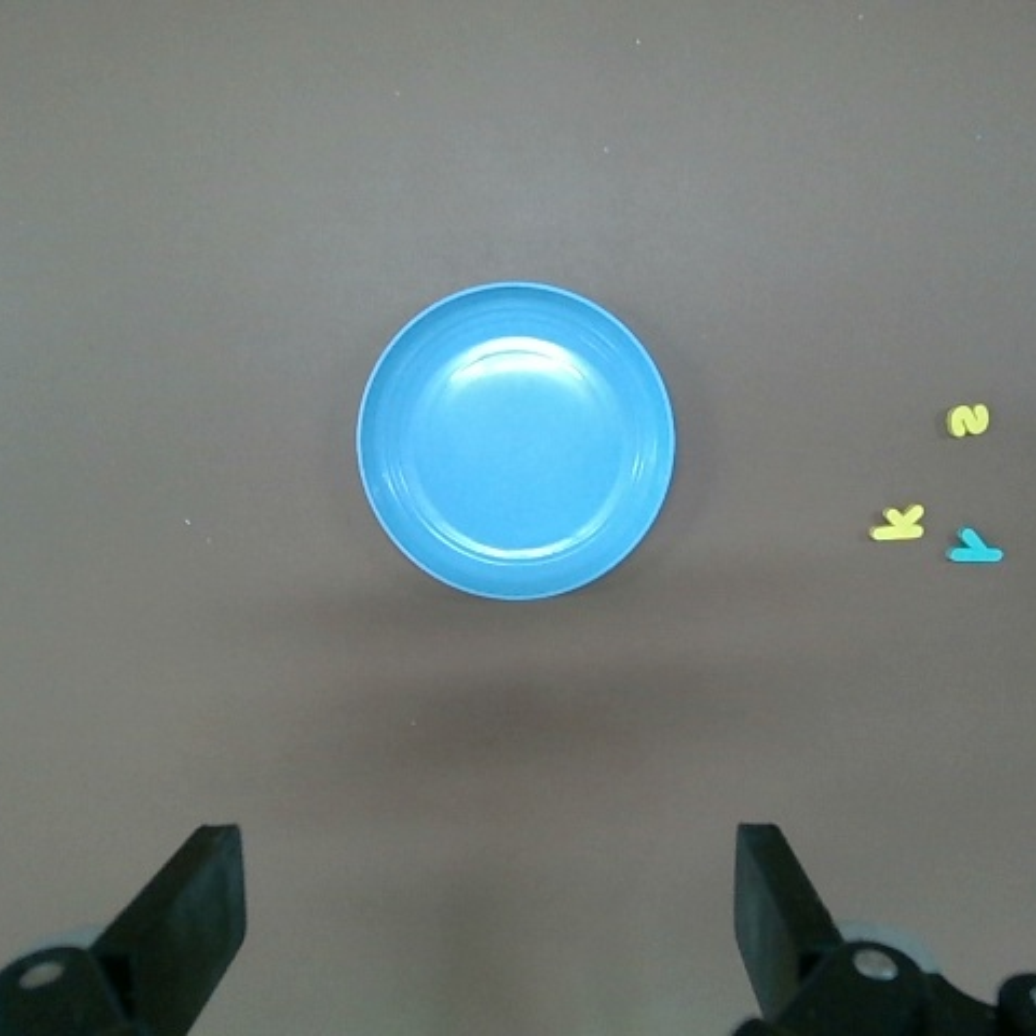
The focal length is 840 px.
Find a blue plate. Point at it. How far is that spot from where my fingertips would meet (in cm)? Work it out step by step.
Where the fingertips would meet: at (491, 843), depth: about 16.4 cm
Blue plate: at (516, 443), depth: about 53.7 cm
Forward = object depth - fingertip depth = 53.7 - 16.4 = 37.3 cm
Right of the fingertips: about -0.7 cm
Down from the fingertips: about -11.6 cm
Total distance = sqrt(forward^2 + right^2 + down^2) = sqrt(37.3^2 + (-0.7)^2 + (-11.6)^2) = 39.1 cm
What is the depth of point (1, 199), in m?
0.516
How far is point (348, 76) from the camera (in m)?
0.506
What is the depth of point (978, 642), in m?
0.568
